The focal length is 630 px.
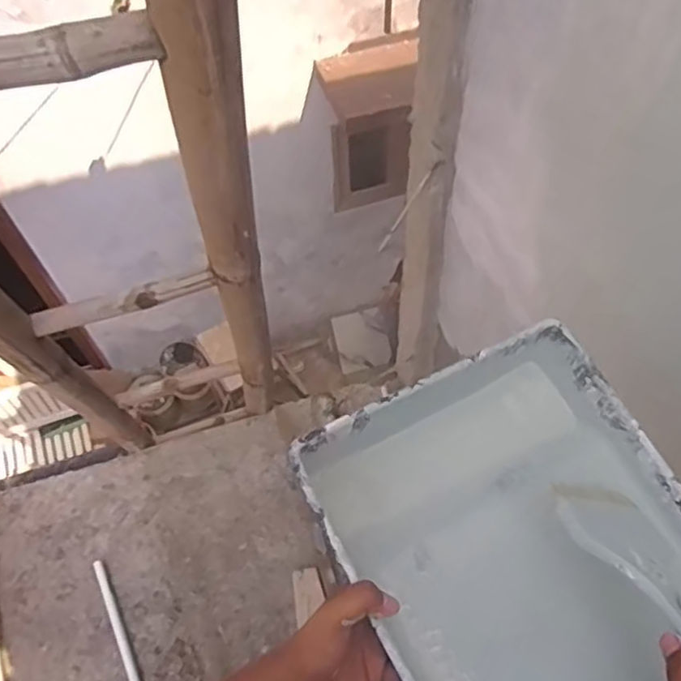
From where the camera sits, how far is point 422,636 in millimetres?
485

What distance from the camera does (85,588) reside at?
1.529 metres

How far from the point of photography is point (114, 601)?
150.5 cm

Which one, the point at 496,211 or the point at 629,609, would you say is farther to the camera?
the point at 496,211

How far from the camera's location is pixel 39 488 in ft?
5.588

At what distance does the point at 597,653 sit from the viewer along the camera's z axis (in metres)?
0.488

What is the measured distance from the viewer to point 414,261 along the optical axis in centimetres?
131.6

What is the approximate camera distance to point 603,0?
593 mm

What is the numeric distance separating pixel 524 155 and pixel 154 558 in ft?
4.217

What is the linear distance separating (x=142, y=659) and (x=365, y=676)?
1163 millimetres

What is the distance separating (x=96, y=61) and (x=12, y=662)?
4.609ft

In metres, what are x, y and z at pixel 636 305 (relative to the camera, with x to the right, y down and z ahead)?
(0.342, -0.039, 0.704)

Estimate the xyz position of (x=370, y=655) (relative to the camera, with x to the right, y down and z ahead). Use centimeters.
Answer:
(2.5, 25.3, 48.6)

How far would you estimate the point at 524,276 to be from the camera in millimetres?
918

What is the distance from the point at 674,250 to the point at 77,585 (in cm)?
148.4

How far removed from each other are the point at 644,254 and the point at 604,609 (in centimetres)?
38.1

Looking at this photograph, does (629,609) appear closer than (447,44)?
Yes

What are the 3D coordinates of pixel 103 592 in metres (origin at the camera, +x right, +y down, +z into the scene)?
(-0.555, 0.604, 1.517)

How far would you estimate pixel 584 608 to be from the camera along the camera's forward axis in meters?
0.509

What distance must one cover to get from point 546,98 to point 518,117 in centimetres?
7.5

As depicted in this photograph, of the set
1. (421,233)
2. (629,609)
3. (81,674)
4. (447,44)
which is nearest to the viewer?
(629,609)

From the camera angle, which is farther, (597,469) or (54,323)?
(54,323)

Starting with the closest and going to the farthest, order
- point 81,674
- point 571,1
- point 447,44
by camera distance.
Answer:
point 571,1, point 447,44, point 81,674
